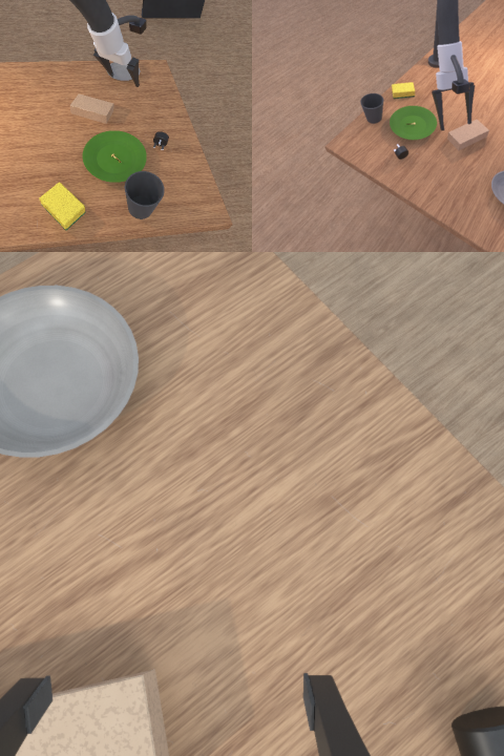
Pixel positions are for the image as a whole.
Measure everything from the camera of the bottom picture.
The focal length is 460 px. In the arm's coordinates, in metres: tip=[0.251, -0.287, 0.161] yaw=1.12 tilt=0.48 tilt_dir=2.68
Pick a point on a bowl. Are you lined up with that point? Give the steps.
Bowl: pixel (39, 370)
Spot straight below the gripper: (208, 660)
Gap right in the picture: about -0.113 m
Gap up in the picture: about 0.180 m
Picture right, in the arm's axes = (cos(yaw), sin(yaw)) = (cos(1.12), sin(1.12)) = (0.436, 0.900)
Picture up, in the arm's axes = (-sin(yaw), cos(yaw)) = (-0.900, 0.436)
Move = gap right * picture right + gap up * picture up = -0.113 * (0.436, 0.900) + 0.180 * (-0.900, 0.436) = (-0.211, -0.023) m
New position = tip + move = (0.251, -0.287) + (-0.211, -0.023) = (0.040, -0.310) m
Length of the move = sqrt((-0.211)^2 + (-0.023)^2) = 0.212 m
Lined up (within 0.02 m)? 0.212 >= 0.02, so no
